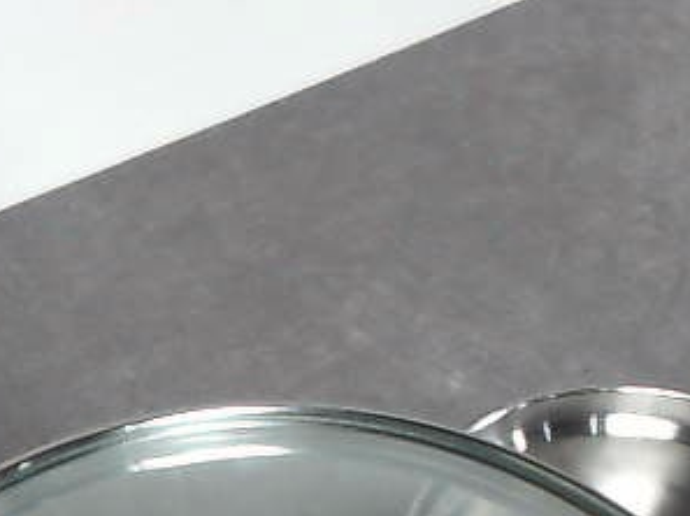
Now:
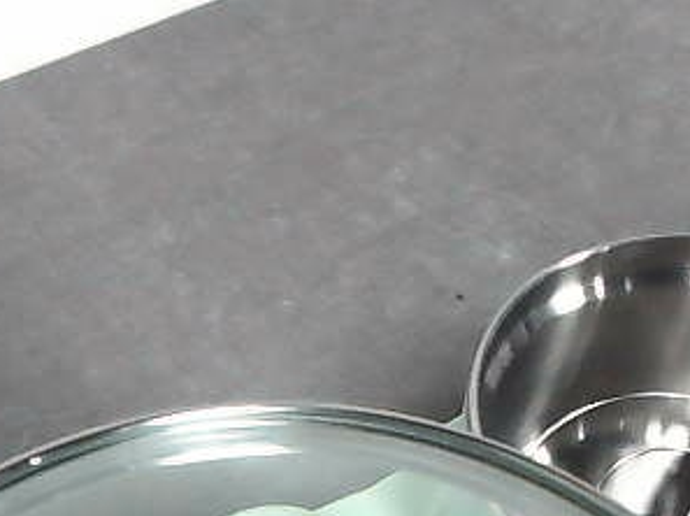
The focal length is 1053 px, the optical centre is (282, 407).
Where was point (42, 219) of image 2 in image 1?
[7, 358]
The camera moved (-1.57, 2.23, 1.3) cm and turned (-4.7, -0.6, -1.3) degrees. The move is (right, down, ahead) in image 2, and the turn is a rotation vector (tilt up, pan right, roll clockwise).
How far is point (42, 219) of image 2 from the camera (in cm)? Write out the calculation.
In image 1: (7, 358)
Lens distortion: small
Corrected for the turn = (7, 358) rotated by (4.7, 0.6, 1.3) degrees = (19, 265)
Shift in y = 265 - 219 = 46 px
Pixels from centre = 265 - 407 = -142 px
Depth = (focal length × move down - pixels from centre × move ahead) / shift = (1053 × 2.23 - (-142) × 1.3) / 46 = (2348.19 - (-184.6)) / 46 = 2532.79 / 46 = 55.1 cm
